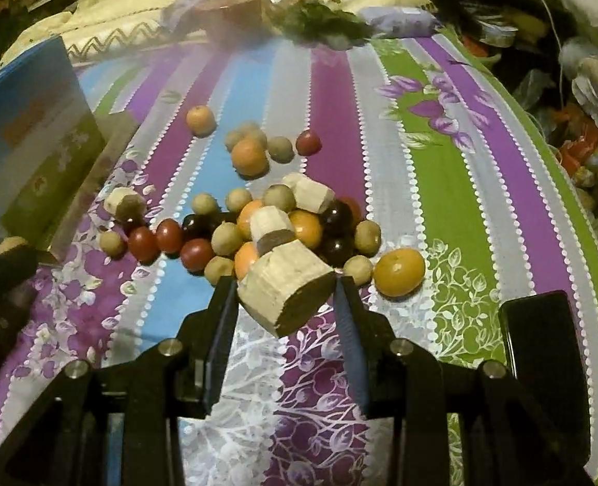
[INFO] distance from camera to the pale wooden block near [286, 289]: 10.6 centimeters
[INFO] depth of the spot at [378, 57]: 44.3 centimeters
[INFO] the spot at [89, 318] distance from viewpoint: 23.8 centimeters
